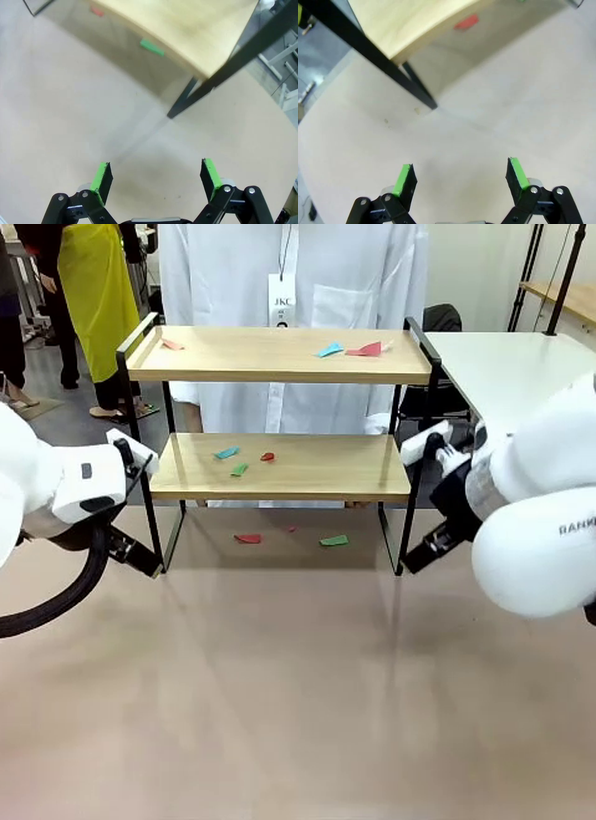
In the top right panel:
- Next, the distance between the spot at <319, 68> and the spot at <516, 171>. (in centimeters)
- 220.1 cm
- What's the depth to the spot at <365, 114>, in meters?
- 0.290 m
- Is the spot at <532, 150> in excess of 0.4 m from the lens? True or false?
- False
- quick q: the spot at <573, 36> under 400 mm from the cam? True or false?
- True
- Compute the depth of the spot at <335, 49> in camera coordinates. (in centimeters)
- 150.2 cm
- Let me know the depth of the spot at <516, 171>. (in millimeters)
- 115 mm
